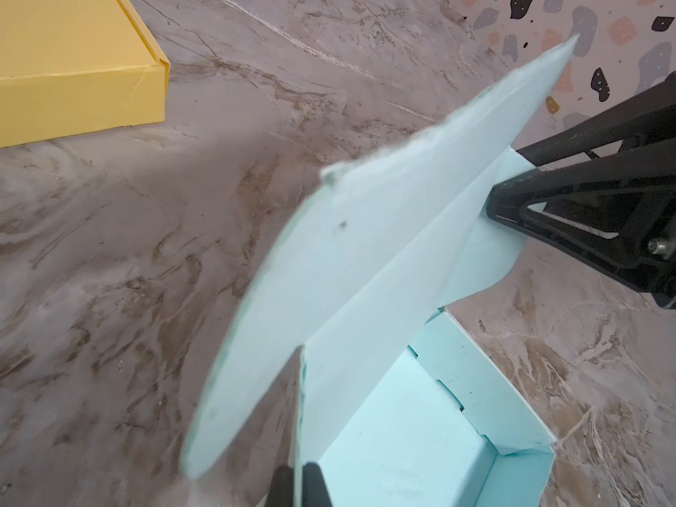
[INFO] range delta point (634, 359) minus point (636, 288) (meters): 0.200
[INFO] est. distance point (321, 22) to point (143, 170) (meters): 0.296
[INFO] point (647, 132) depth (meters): 0.182
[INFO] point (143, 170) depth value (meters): 0.240
